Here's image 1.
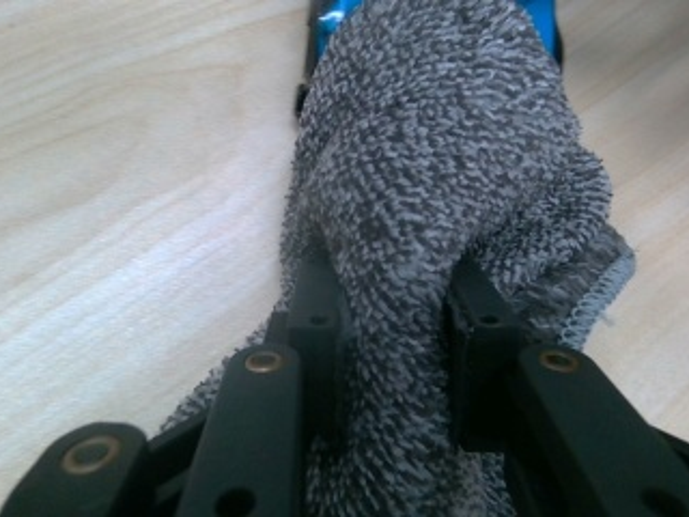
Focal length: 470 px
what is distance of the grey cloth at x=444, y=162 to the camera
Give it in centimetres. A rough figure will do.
8 cm
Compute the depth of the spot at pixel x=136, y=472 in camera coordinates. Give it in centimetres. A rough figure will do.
5 cm
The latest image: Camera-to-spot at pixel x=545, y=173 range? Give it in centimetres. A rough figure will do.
8 cm
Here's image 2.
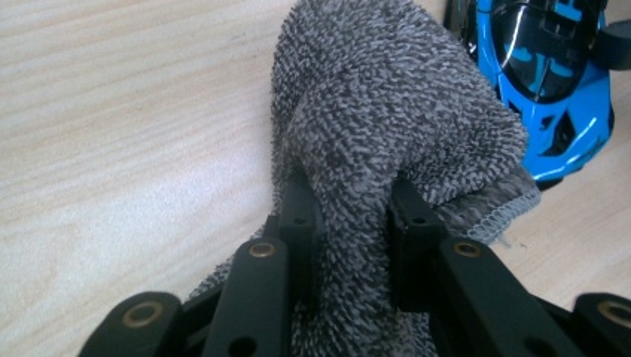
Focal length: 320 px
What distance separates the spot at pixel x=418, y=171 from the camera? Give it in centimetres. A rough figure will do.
9 cm
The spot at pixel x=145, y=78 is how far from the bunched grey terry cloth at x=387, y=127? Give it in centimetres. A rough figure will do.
10 cm
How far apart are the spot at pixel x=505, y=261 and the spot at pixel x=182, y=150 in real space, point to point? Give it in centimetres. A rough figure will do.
14 cm
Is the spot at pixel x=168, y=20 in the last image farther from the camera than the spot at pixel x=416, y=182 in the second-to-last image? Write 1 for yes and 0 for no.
1
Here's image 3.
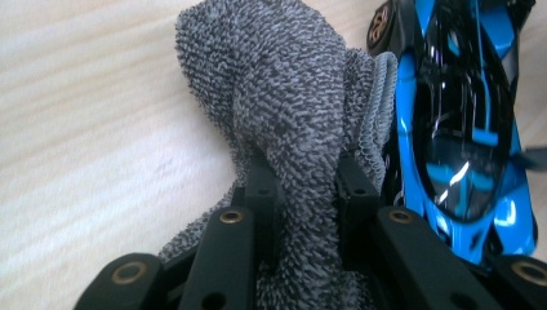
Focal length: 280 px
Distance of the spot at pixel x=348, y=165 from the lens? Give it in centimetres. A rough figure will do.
8 cm
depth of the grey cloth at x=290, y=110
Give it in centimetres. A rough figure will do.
8 cm
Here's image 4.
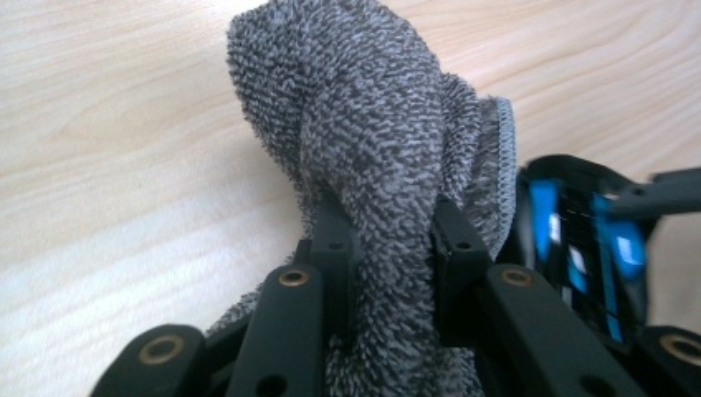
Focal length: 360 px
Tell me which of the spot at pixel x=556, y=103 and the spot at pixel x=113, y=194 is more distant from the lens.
the spot at pixel x=556, y=103
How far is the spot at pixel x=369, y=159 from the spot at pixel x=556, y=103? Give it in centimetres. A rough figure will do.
17 cm
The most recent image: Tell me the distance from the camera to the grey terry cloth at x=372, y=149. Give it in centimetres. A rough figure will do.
7 cm
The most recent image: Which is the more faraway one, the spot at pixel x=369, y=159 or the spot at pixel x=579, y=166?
the spot at pixel x=579, y=166
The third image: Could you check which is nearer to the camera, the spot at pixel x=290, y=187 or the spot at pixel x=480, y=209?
the spot at pixel x=290, y=187
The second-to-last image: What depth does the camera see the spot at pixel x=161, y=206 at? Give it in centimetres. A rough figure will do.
11 cm
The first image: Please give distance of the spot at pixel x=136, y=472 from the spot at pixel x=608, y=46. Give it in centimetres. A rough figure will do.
19 cm
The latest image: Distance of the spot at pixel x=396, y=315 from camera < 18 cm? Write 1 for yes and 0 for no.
1
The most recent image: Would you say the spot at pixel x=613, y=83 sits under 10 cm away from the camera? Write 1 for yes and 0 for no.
0
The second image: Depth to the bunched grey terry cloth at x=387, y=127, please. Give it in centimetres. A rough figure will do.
8 cm
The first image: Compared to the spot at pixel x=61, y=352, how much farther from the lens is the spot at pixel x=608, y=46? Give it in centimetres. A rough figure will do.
5 cm
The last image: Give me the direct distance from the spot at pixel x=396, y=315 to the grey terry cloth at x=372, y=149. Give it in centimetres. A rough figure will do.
3 cm
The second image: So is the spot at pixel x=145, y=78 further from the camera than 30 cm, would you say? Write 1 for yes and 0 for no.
0
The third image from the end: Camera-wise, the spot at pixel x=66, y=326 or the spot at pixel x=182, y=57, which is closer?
the spot at pixel x=66, y=326
